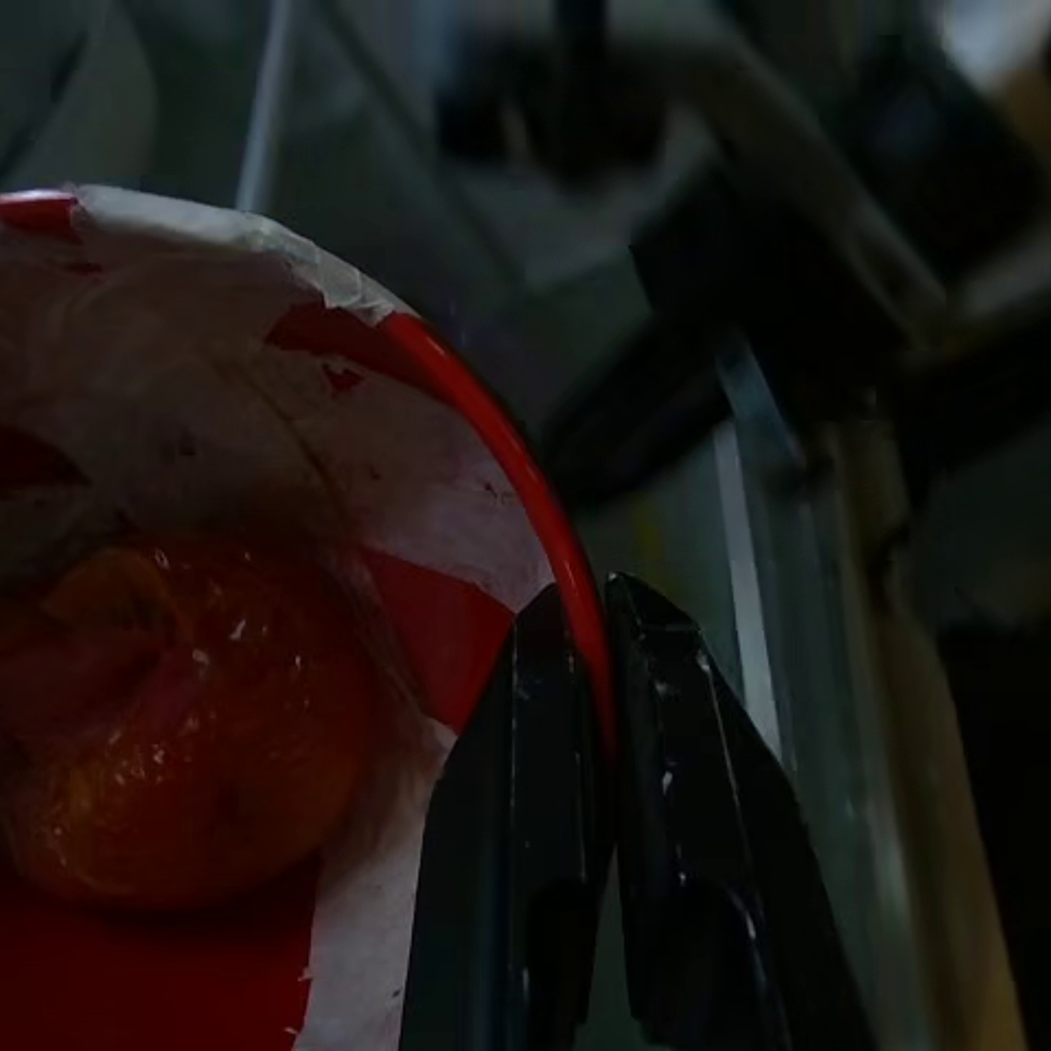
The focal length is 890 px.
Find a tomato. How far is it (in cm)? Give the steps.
Location: (167, 721)
Edge pixels: (141, 543), (203, 904)
Size in pixels = √((203 − 141)² + (904 − 543)²) = 366 px
Actual size ≈ 5.8 cm
Depth = focal length × actual size / size in pixels = 890 × 5.8 / 366 = 14.1 cm
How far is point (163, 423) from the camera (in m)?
0.139
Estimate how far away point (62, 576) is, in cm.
14.3
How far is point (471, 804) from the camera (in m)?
0.072
